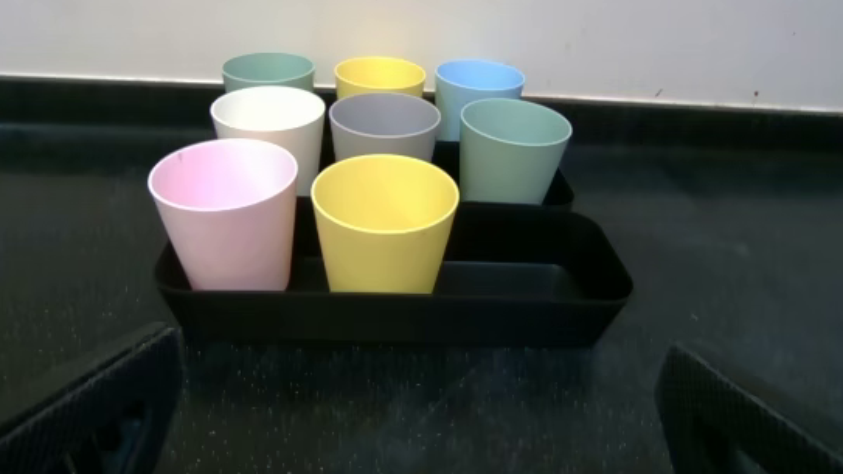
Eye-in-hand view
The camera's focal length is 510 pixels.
Query: how wide would u say the yellow cup @ 384,198 is
Result: 66 mm
Query: For a two-finger grasp, how wide is the pink cup @ 222,184?
Result: 64 mm
